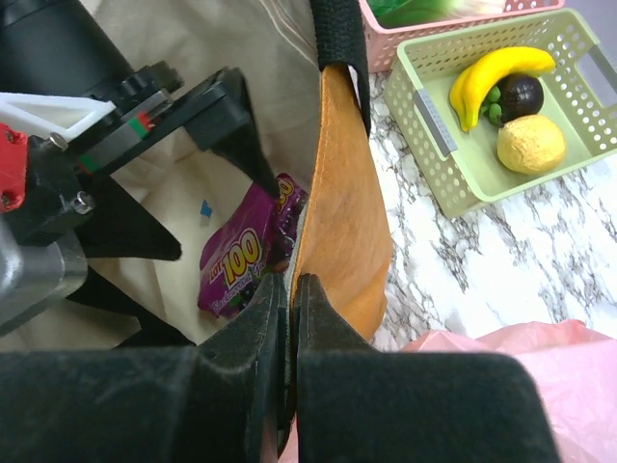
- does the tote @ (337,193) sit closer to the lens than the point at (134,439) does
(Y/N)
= N
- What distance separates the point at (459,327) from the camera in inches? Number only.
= 16.8
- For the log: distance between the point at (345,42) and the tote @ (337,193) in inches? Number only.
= 2.2
